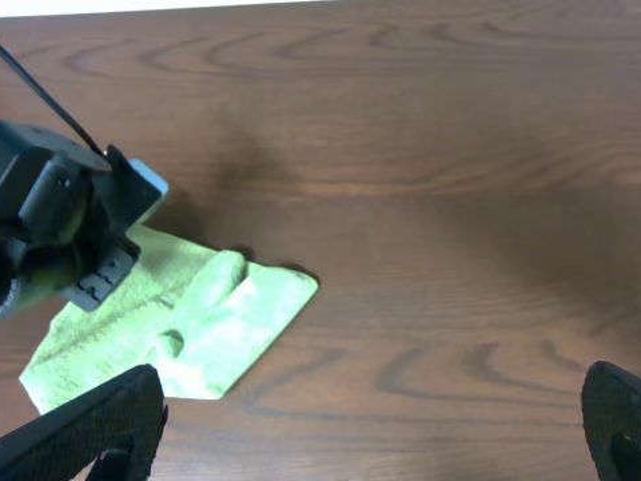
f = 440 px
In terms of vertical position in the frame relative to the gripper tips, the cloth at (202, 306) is further up.
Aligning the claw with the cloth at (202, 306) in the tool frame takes 6.5 in left and 6.7 in down.
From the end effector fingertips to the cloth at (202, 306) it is 14.9 in.
